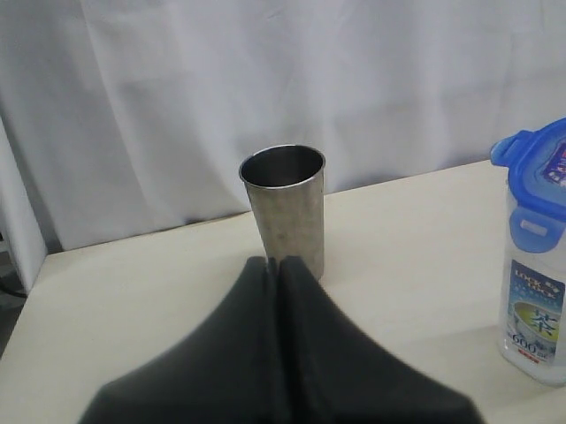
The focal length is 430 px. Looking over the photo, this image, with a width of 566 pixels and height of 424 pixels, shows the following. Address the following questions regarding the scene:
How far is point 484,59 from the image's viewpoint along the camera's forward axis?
0.59 meters

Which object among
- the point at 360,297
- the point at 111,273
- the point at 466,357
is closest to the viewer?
the point at 466,357

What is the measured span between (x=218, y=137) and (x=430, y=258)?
307 mm

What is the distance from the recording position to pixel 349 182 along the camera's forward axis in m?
0.66

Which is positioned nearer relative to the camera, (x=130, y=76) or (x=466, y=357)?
(x=466, y=357)

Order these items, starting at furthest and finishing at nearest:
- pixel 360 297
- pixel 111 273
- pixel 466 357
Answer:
pixel 111 273, pixel 360 297, pixel 466 357

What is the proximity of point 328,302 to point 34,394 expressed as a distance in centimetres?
46.8

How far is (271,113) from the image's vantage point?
1.904 ft

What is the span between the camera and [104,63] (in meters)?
0.50

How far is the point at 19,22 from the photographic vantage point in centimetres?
46.7

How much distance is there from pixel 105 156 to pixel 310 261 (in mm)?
298

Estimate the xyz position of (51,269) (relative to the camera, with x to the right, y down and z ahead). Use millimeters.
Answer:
(-318, 108, 608)

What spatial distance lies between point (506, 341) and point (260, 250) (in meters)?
0.30

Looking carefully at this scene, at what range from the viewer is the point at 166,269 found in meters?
0.57

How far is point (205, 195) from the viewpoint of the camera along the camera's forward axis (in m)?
0.62

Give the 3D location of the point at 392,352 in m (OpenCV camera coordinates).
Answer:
(0.105, 0.153, 0.417)

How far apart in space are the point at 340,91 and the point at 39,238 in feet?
1.51

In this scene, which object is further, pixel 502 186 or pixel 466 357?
pixel 502 186

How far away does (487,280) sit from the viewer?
476mm

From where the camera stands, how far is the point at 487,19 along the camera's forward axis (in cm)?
56.8

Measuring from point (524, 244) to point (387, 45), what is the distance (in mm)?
338

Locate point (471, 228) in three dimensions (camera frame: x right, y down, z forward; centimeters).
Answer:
(23.9, 4.6, 55.2)
